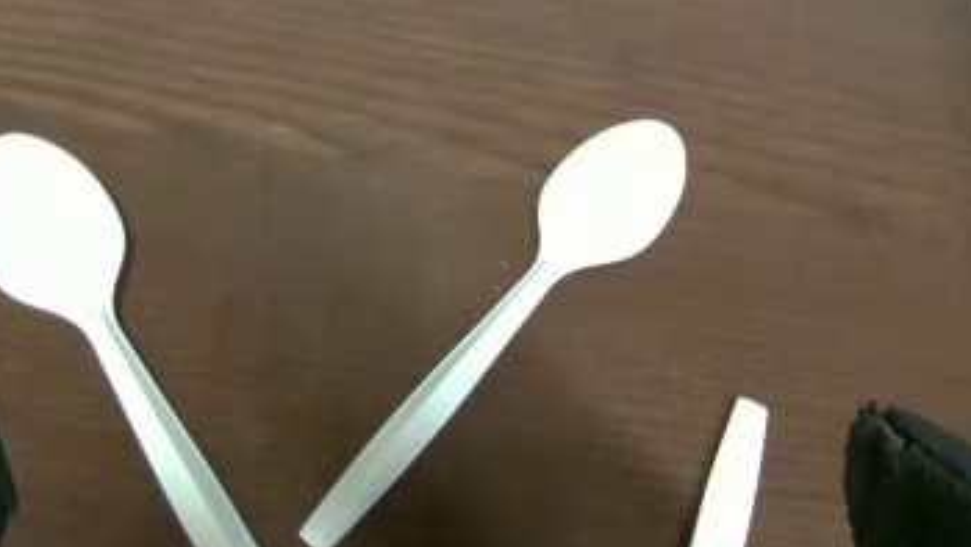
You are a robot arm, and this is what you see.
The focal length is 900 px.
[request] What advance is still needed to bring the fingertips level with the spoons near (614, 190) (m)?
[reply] That'd be 0.173 metres.
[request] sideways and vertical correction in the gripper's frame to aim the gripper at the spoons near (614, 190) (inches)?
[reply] It's 2.4 inches to the right and 2.5 inches down.
